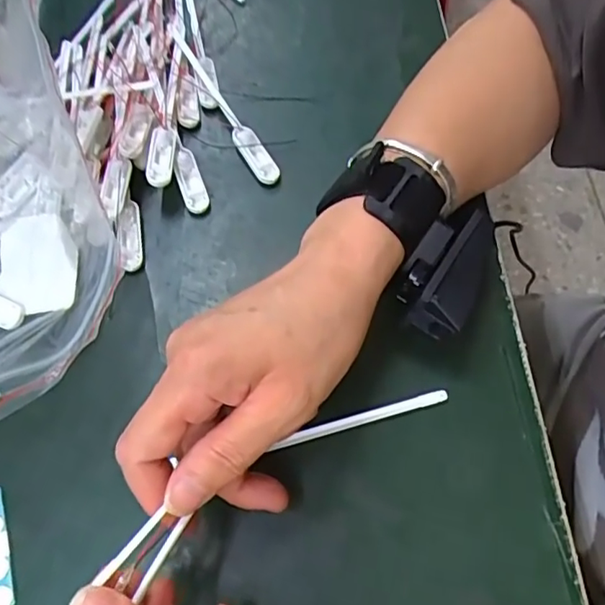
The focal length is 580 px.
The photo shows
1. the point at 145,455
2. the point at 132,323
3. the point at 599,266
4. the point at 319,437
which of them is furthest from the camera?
the point at 599,266

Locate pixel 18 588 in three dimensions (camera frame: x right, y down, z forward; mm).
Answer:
(-132, 133, 268)

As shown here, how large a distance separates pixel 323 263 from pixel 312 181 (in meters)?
0.126

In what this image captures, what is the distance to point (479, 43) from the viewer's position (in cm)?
32.1

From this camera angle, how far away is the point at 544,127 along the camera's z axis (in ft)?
1.093

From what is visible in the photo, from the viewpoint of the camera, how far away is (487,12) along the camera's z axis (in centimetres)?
32.6

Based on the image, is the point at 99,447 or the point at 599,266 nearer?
the point at 99,447

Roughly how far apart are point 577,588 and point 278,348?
174 millimetres

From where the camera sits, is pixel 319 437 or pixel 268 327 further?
pixel 319 437

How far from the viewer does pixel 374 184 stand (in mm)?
263

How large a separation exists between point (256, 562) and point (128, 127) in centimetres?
26.0

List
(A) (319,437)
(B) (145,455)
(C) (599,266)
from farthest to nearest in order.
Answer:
(C) (599,266) → (A) (319,437) → (B) (145,455)

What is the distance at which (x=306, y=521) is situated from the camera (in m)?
0.274

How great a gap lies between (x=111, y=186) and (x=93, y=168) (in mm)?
20

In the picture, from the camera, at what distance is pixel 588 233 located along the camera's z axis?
1.162 meters

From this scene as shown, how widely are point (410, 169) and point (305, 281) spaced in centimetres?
7.6

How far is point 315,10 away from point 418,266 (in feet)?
0.831

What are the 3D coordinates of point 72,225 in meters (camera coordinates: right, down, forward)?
(-0.134, -0.045, 0.336)

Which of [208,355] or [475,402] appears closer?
[208,355]

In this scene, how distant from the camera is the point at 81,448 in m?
0.299

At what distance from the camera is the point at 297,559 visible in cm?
26.9

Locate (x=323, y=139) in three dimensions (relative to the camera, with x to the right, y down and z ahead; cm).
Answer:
(1.4, -10.6, 37.5)

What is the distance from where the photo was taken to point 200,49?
40.5 cm
